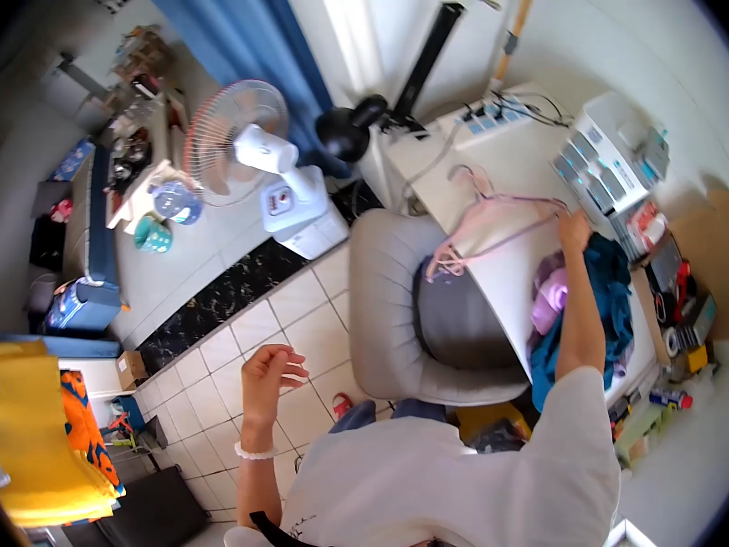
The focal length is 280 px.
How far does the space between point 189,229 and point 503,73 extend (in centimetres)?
184.6

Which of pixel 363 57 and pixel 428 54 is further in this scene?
pixel 363 57

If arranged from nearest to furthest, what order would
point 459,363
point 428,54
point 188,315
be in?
point 428,54 < point 459,363 < point 188,315

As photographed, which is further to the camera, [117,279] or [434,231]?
[117,279]

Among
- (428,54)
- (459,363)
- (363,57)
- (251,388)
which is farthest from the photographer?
(459,363)

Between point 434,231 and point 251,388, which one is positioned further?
point 434,231

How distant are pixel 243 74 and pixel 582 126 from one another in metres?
0.929

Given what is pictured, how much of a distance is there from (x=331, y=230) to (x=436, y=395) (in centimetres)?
81.5

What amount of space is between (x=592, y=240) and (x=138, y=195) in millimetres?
2138

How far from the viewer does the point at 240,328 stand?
4.706 ft

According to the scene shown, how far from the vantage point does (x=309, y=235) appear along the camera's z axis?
1.166 meters

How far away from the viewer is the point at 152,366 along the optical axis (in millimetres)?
1520

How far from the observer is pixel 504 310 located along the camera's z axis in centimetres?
54.1

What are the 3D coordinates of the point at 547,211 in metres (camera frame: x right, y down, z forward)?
(0.449, -0.152, 0.565)

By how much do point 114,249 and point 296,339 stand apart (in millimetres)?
1662

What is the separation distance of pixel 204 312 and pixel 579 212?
1.798 metres

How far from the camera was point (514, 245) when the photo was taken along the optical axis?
540mm

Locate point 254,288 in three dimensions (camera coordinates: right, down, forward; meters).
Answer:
(-0.606, 0.084, 1.453)

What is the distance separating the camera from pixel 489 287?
1.810 ft

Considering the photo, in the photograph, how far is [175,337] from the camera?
4.926 feet

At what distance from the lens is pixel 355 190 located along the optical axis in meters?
1.422

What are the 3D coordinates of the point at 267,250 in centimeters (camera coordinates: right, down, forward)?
(-53.4, -12.6, 148.1)

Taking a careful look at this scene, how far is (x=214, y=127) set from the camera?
579mm
